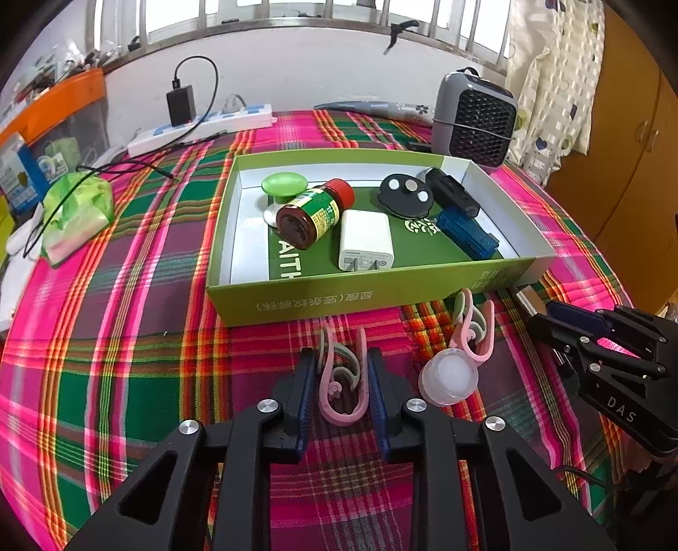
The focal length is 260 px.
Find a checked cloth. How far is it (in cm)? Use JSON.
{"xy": [127, 382], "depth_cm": 10.5}
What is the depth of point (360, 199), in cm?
21.5
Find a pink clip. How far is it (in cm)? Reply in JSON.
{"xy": [341, 382], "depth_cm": 12.4}
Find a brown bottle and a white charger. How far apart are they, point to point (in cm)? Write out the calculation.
Brown bottle: at (314, 216), depth ≈ 15.3 cm
White charger: at (365, 242), depth ≈ 15.3 cm
Offset across the image ≈ 3.5 cm
Depth offset = 15.3 − 15.3 = 0.0 cm
Distance = √(offset across the image² + depth offset²) = √(3.5² + 0.0²) = 3.5 cm
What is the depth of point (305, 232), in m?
0.16
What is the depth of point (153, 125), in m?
0.40
